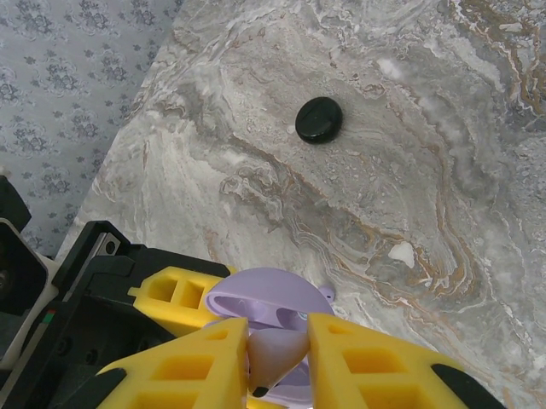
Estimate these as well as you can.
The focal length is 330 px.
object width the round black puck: 48 mm
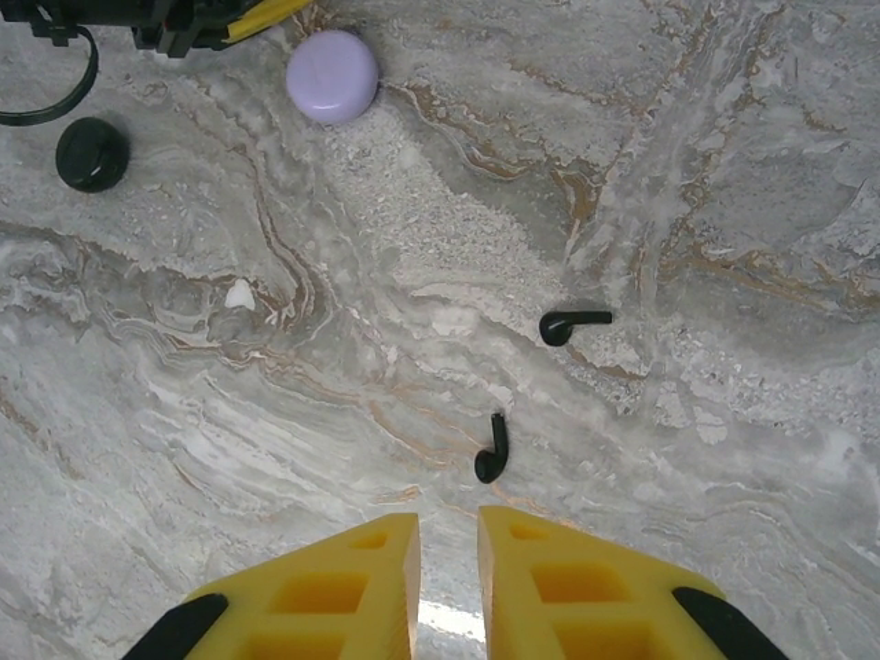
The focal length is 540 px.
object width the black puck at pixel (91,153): 48 mm
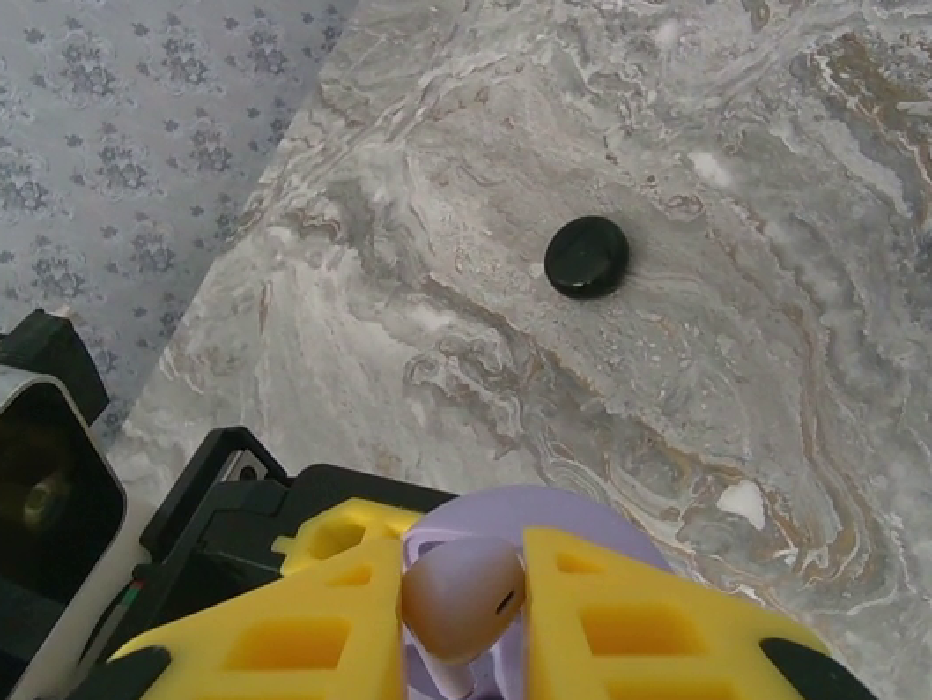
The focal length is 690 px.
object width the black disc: 47 mm
